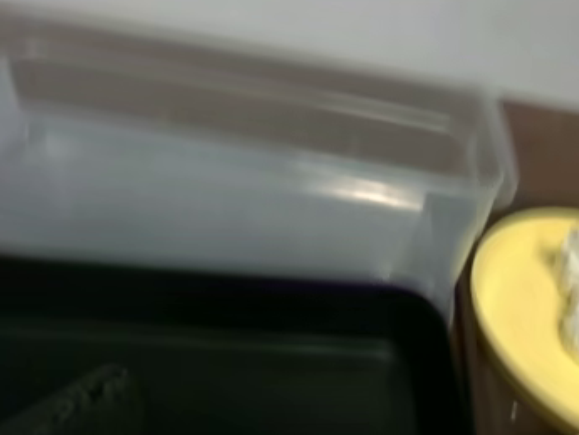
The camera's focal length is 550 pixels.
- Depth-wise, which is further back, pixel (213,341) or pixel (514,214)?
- Pixel (514,214)
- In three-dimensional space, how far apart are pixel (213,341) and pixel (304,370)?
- 4.8 centimeters
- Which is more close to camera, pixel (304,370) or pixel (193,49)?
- Pixel (304,370)
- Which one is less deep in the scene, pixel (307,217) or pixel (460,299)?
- Pixel (307,217)
